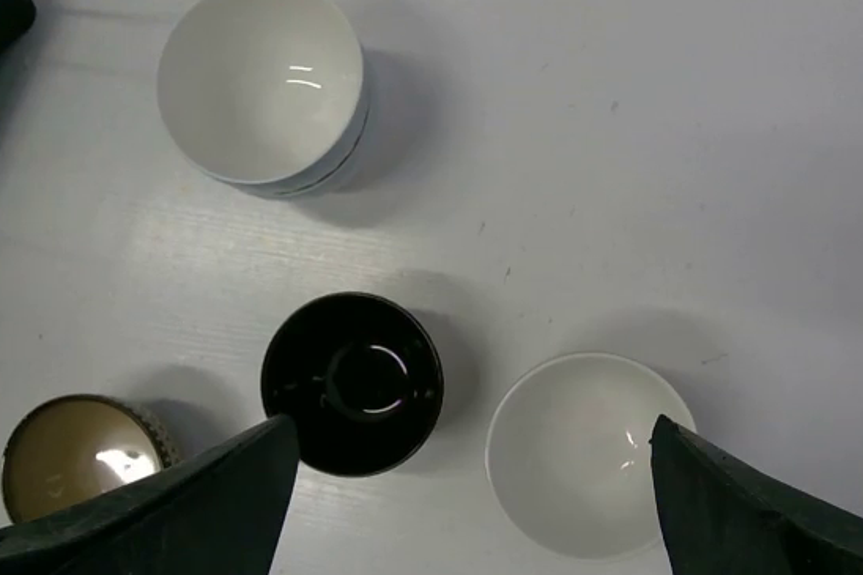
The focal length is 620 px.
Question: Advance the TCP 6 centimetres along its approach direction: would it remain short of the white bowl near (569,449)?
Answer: yes

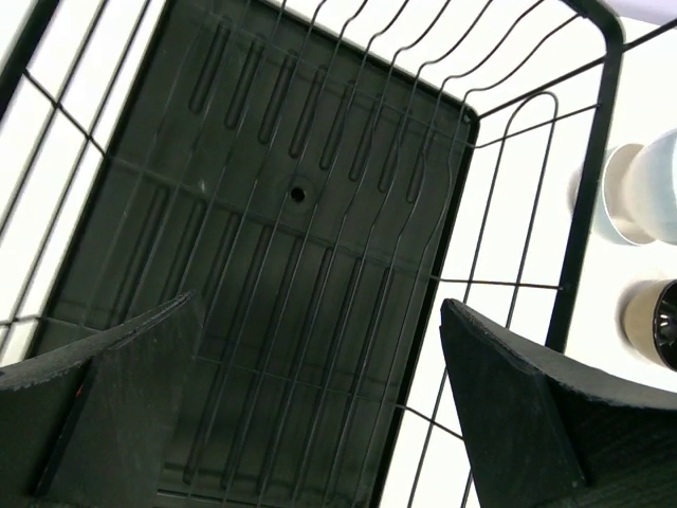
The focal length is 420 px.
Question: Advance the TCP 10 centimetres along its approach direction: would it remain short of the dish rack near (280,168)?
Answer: yes

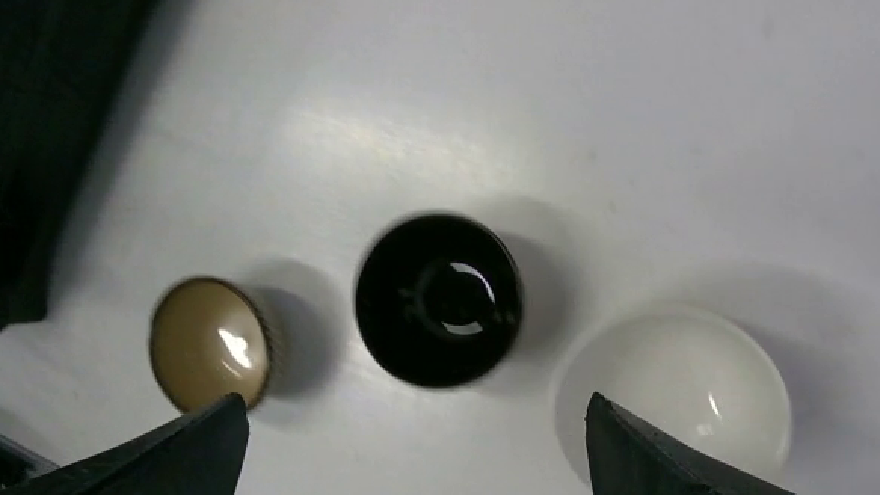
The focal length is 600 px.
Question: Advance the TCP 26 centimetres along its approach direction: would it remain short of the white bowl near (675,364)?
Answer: no

